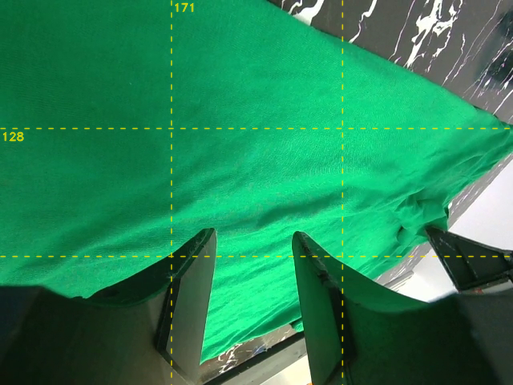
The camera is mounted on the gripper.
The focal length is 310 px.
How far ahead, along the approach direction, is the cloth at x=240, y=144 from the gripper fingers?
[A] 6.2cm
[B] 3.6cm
B
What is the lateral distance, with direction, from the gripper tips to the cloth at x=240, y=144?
0.7cm left
